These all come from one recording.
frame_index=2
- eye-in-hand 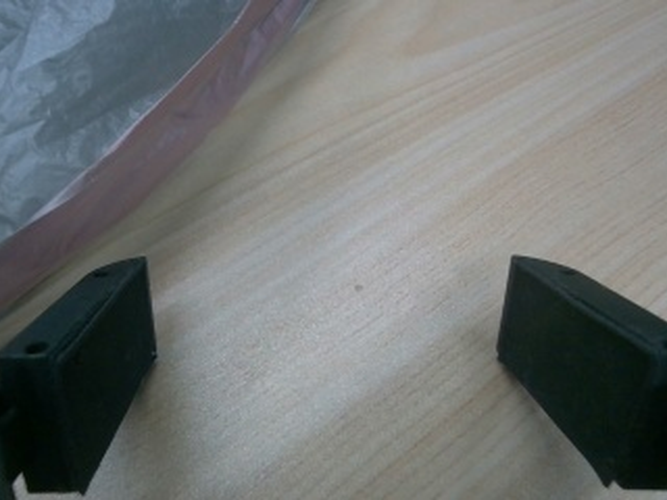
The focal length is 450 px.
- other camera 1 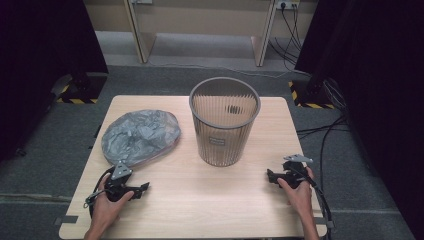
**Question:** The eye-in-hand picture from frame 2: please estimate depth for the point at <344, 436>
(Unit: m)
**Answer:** 0.099 m.

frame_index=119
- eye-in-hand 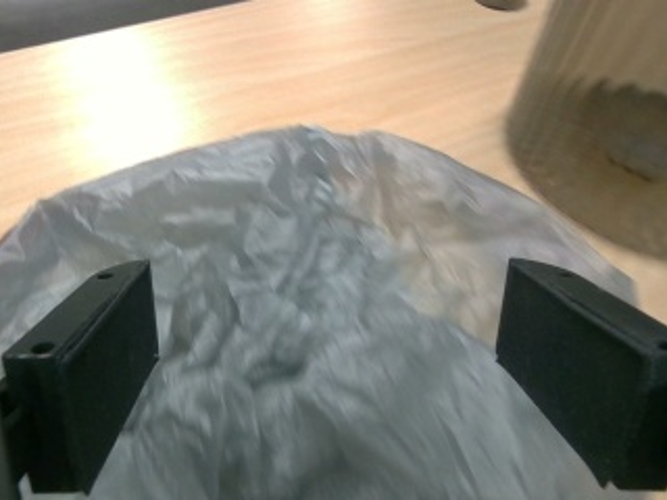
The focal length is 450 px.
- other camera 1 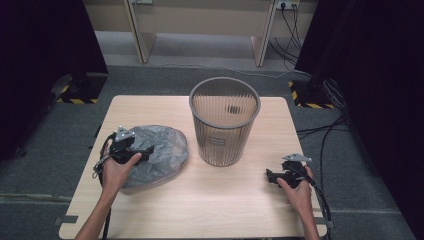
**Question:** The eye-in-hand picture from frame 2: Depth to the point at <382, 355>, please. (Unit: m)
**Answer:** 0.109 m.

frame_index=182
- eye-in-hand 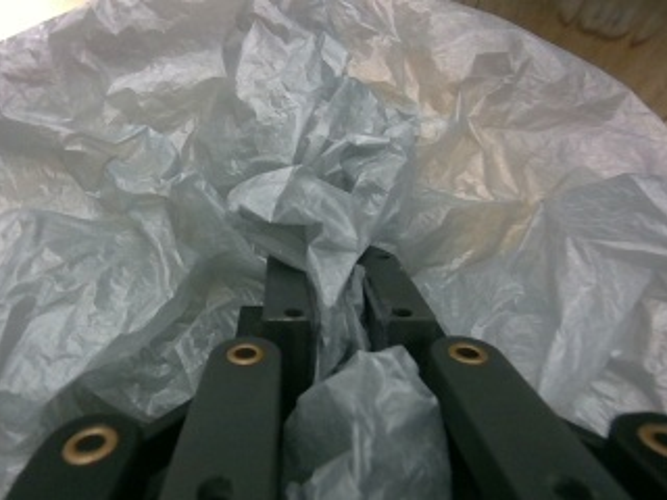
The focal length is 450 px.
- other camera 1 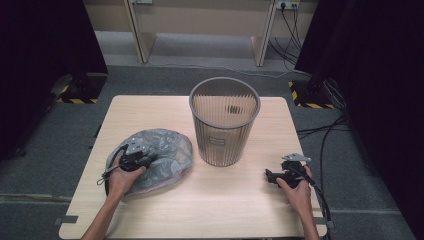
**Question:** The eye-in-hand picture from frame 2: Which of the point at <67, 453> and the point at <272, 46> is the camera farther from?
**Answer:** The point at <272, 46>.

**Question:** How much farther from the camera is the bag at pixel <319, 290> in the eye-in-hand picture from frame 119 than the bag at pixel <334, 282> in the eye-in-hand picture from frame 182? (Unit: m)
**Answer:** 0.126 m.

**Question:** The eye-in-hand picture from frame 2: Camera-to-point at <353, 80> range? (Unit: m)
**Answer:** 0.153 m.

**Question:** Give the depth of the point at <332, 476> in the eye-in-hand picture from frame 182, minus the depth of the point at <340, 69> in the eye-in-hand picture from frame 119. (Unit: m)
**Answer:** -0.268 m.

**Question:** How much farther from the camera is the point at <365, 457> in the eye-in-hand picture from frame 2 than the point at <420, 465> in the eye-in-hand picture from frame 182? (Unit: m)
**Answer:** 0.032 m.

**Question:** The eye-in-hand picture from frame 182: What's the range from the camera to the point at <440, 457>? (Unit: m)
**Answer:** 0.067 m.

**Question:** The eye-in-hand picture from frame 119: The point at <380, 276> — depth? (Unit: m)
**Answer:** 0.229 m.

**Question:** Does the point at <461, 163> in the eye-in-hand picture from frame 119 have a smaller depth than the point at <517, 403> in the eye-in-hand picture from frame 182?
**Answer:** No.

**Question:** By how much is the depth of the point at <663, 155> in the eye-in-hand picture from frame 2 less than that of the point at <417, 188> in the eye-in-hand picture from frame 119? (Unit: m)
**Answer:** 0.119 m.

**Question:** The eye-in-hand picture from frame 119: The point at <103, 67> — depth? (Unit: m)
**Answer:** 0.308 m.

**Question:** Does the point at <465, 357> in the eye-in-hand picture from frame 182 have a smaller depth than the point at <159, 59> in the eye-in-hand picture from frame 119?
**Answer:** Yes.

